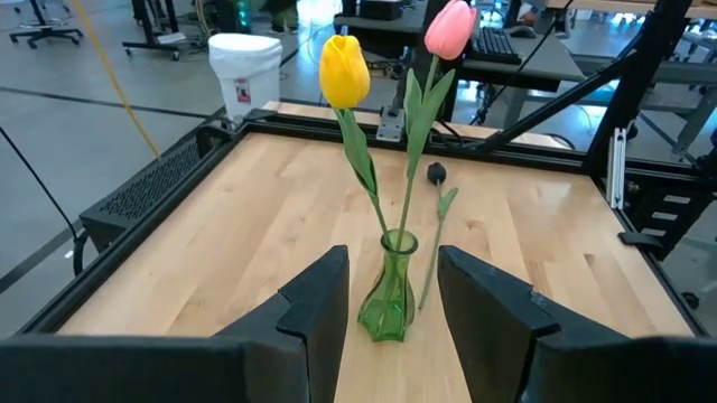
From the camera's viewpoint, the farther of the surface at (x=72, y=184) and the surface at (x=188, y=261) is the surface at (x=72, y=184).
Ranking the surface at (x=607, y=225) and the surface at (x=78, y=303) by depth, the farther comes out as the surface at (x=607, y=225).
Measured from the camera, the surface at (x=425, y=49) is 26.1 in away.
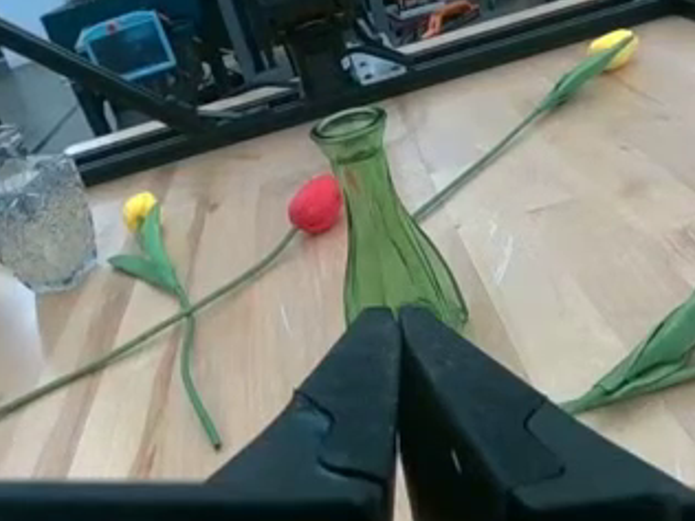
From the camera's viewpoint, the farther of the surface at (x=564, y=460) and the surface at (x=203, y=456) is the surface at (x=203, y=456).
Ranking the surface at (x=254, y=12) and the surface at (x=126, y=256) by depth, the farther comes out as the surface at (x=254, y=12).
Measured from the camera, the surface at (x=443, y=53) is 29.8 in away.
